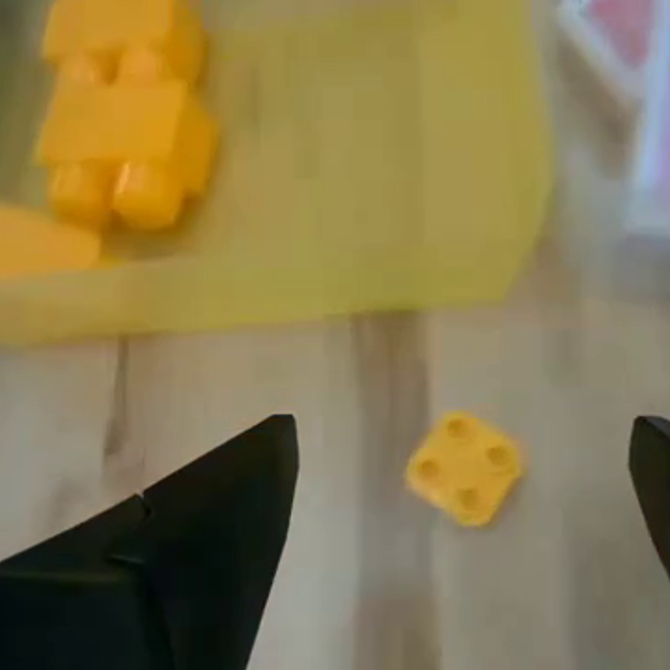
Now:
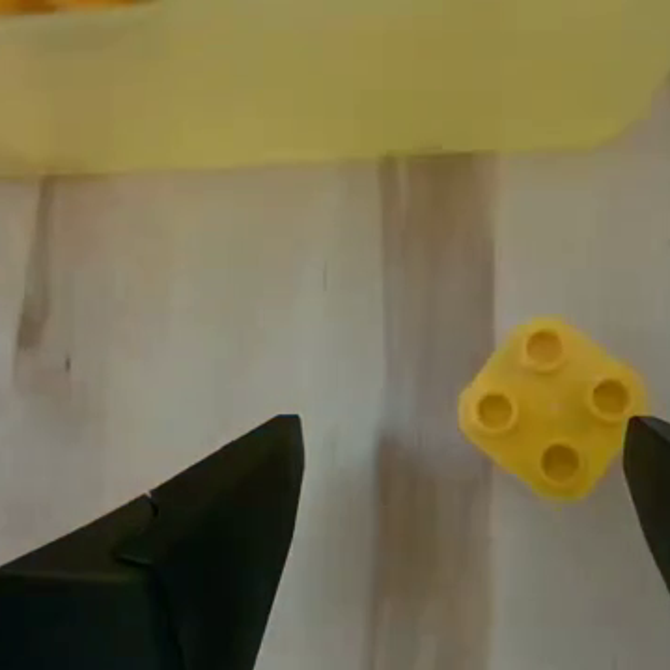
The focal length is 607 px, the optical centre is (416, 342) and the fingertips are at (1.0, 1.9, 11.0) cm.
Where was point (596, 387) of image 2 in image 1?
[489, 451]
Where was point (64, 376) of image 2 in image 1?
[140, 471]
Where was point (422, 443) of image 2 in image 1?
[384, 498]
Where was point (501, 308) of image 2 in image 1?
[434, 407]
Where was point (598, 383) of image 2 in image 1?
[489, 449]
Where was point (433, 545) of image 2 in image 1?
[395, 566]
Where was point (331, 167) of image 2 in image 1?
[317, 321]
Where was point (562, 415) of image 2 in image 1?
[469, 470]
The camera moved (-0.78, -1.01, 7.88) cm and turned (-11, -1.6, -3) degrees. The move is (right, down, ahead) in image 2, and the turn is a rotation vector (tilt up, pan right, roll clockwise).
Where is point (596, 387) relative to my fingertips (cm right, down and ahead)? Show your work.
In image 1: (489, 451)
Lens distortion: small
Corrected for the turn = (489, 451) rotated by (11, 1.6, 3) degrees = (502, 338)
Parallax in x = 502 - 596 = -94 px
Pixels from centre = 502 - 416 = 86 px
Depth = (focal length * move right - pixels from centre * move ahead) / parallax = (607 * (-0.78) - 86 * 7.88) / (-94) = (-473.46 - 677.68) / (-94) = -1151.14 / (-94) = 12.2 cm
Right of the camera = (x - centre x) * depth / focal length = (596 - 416) * 12.2 / 607 = 3.6 cm
Down from the camera = (y - centre y) * depth / focal length = (387 - 342) * 12.2 / 607 = 0.9 cm
From the fingertips = (right, down, depth) - fingertips = (3.6, 0.9, 12.2) - (1.0, 1.9, 11.0) = (2.6, -1.0, 1.2) cm
Between the fingers? no
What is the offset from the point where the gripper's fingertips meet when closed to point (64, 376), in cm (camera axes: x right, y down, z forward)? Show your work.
In image 1: (140, 471)
Lens distortion: small
Corrected for the turn = (140, 471) rotated by (11, 1.6, 3) degrees = (162, 338)
Parallax in x = 162 - 64 = 98 px
Pixels from centre = 162 - 416 = -254 px
Depth = (focal length * move right - pixels from centre * move ahead) / parallax = (607 * (-0.78) - (-254) * 7.88) / 98 = (-473.46 - (-2001.52)) / 98 = 1528.06 / 98 = 15.6 cm
Right of the camera = (x - centre x) * depth / focal length = (64 - 416) * 15.6 / 607 = -9.0 cm
Down from the camera = (y - centre y) * depth / focal length = (376 - 342) * 15.6 / 607 = 0.9 cm
From the fingertips = (right, down, depth) - fingertips = (-9.0, 0.9, 15.6) - (1.0, 1.9, 11.0) = (-10.0, -1.0, 4.6) cm
Between the fingers? no
